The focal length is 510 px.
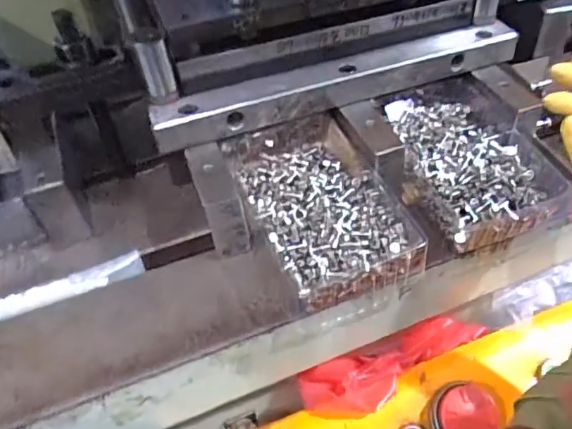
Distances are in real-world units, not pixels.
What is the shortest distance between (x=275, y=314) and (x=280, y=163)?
0.583 feet

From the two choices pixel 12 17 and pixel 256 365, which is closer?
pixel 256 365

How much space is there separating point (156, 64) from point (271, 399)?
0.392 m

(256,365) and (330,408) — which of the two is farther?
(330,408)

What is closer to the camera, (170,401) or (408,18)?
(170,401)

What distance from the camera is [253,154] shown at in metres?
0.573

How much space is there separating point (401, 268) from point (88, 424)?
0.301 meters

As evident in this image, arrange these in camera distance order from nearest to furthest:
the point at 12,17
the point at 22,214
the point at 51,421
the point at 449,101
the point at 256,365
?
the point at 51,421, the point at 256,365, the point at 22,214, the point at 449,101, the point at 12,17

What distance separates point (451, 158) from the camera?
1.748 feet

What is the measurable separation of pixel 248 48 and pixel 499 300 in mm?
399

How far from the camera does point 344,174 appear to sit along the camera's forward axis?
1.773 ft

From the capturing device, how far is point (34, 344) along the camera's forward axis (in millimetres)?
465

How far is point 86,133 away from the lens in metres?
0.570

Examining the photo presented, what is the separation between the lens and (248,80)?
52.4cm

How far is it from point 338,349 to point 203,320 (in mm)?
147

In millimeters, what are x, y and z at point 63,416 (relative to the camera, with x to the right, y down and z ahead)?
(-178, 162, 426)

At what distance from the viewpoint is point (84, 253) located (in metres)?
0.550

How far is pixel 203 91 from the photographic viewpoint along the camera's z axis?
1.687ft

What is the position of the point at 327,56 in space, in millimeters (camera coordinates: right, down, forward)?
(46, -171, 546)

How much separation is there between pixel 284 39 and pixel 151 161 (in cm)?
22.5

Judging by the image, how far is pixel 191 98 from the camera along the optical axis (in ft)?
1.673

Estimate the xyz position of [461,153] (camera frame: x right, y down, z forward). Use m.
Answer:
(0.191, -0.066, 0.539)

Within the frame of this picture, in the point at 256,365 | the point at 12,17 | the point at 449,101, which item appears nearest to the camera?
the point at 256,365
